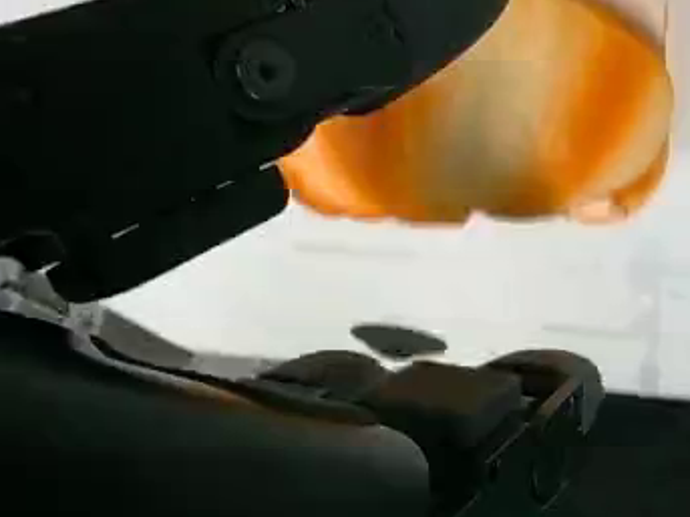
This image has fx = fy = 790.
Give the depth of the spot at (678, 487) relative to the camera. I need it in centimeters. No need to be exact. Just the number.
72

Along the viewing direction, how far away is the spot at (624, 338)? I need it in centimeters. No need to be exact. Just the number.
40

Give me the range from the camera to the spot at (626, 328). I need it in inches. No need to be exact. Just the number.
15

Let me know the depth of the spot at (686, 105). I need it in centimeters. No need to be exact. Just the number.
20

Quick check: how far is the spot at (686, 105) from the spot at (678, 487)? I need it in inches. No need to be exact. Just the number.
25

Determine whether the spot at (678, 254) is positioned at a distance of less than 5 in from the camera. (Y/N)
N.

